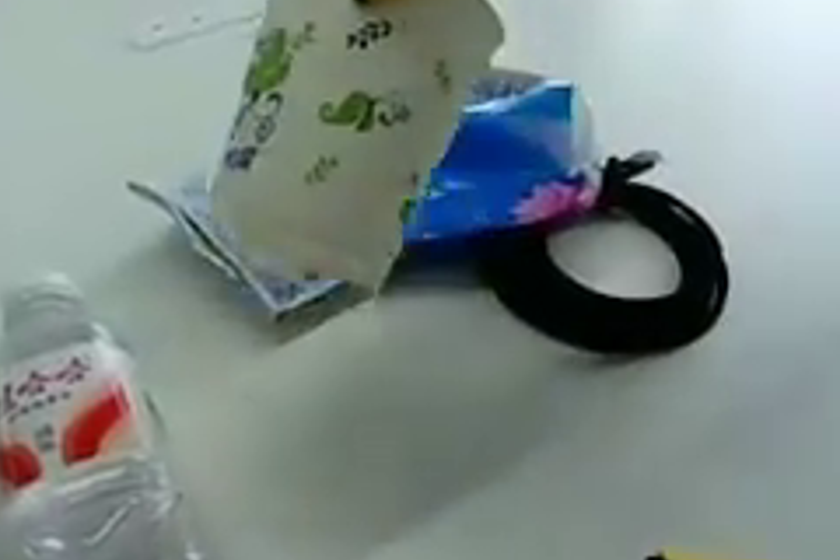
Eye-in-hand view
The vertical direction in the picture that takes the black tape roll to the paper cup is up.
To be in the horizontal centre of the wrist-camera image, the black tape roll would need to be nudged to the left.
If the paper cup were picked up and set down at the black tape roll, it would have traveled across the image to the right.
